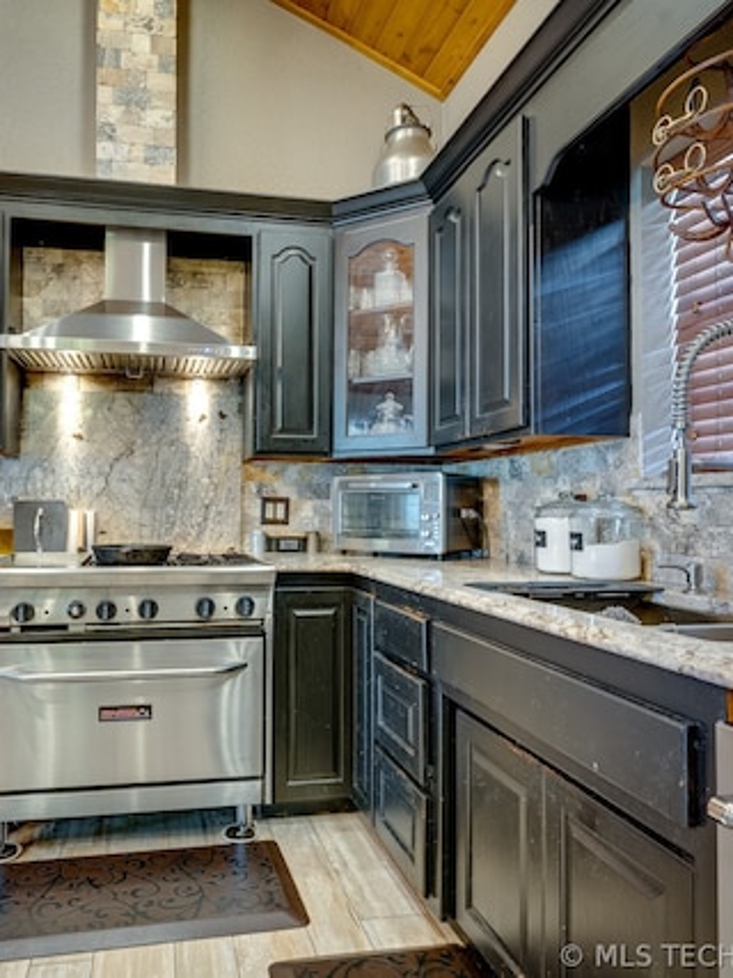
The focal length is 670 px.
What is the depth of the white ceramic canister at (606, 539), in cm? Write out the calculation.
Edges: (606, 496), (606, 581)
Physical size ≈ 25.0 cm
Size in pixels = 581 - 496 = 85 px
Depth = focal length * physical size / size in pixels = 670 * 25.0 / 85 = 197.1 cm
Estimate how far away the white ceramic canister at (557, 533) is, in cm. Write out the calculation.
Edges: (561, 492), (550, 574)
Physical size ≈ 26.3 cm
Size in pixels = sqrt((561 - 550)^2 + (574 - 492)^2) = 83 px
Depth = focal length * physical size / size in pixels = 670 * 26.3 / 83 = 212.3 cm
